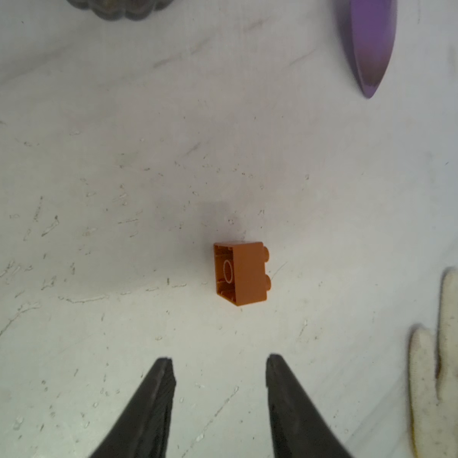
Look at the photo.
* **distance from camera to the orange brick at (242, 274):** 14.3 cm
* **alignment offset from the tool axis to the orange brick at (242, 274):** Right 1.3 cm, then up 0.1 cm
